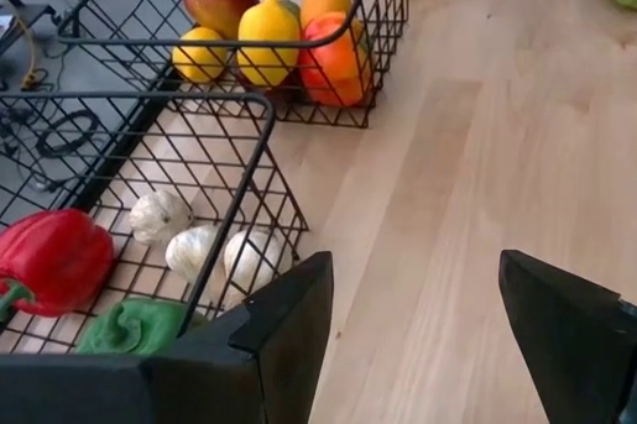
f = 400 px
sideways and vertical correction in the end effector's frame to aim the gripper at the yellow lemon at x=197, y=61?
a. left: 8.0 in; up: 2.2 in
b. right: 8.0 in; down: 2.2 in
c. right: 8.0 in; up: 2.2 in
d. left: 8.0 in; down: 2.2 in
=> a
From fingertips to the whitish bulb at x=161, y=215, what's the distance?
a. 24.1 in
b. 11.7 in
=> b
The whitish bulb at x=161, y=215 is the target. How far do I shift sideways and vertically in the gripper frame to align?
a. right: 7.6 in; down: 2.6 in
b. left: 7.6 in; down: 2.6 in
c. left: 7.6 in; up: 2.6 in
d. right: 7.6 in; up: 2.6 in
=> b
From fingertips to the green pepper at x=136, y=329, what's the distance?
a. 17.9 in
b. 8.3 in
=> b
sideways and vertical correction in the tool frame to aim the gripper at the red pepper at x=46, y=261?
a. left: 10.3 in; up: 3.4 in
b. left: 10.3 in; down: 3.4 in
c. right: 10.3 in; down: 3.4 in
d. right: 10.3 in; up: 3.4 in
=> b
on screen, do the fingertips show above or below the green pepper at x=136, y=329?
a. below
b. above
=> b
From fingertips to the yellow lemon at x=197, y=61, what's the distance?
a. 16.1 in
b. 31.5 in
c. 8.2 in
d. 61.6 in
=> a
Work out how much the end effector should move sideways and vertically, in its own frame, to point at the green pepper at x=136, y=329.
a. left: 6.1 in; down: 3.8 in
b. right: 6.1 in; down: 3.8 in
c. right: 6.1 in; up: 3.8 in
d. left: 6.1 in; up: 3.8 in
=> a
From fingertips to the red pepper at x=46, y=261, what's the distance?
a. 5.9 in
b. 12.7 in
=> b
